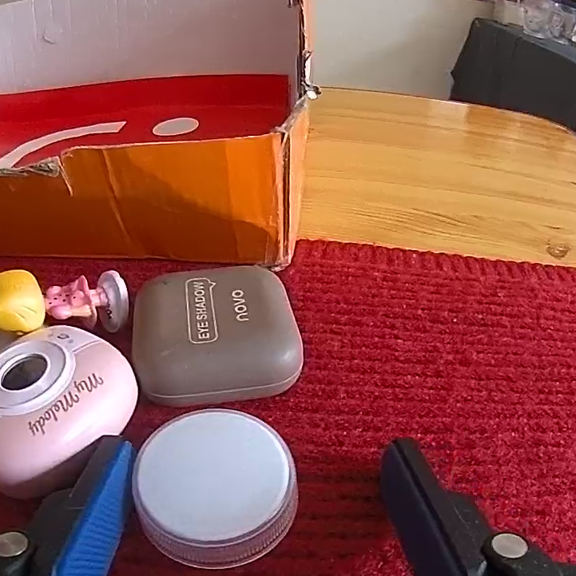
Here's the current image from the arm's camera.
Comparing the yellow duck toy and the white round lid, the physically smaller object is the yellow duck toy.
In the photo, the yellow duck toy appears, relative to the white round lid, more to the left.
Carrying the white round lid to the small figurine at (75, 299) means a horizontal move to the left in the frame.
